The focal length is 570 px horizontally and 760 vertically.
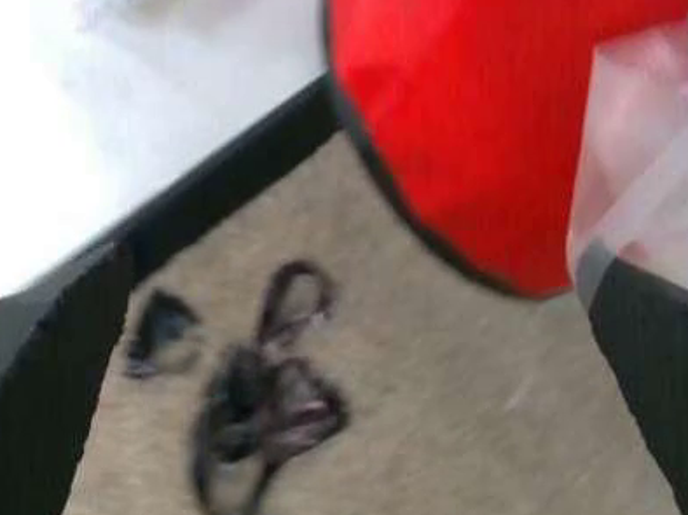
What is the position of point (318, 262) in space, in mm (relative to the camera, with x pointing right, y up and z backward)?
(-20, -3, -444)

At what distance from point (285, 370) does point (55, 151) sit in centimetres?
18.8

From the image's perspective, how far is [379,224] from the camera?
1.513 feet

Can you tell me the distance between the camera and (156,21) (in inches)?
14.26

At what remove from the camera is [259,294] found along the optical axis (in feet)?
1.418

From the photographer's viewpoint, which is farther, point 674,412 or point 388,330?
point 388,330

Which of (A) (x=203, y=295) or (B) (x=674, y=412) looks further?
(A) (x=203, y=295)

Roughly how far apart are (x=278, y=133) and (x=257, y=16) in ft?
0.257

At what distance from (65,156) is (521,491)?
1.080 feet

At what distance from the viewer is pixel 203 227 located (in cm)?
45.7

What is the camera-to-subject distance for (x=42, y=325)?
0.287ft

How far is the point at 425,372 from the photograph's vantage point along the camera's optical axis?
39.2cm

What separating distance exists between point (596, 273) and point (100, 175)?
346 mm

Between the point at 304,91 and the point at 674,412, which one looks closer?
the point at 674,412

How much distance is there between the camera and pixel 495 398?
14.90 inches

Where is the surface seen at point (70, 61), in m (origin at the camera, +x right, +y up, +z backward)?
(-0.168, 0.090, -0.338)

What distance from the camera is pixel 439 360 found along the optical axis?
395mm

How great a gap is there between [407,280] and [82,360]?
1.128 feet

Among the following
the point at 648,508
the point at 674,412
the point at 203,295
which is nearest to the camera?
the point at 674,412

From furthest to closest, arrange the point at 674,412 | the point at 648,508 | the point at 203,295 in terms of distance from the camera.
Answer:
1. the point at 203,295
2. the point at 648,508
3. the point at 674,412

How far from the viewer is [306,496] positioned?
35.2cm

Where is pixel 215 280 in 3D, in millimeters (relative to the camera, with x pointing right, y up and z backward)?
(-101, -13, -441)

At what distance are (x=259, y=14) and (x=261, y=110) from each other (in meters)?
0.060
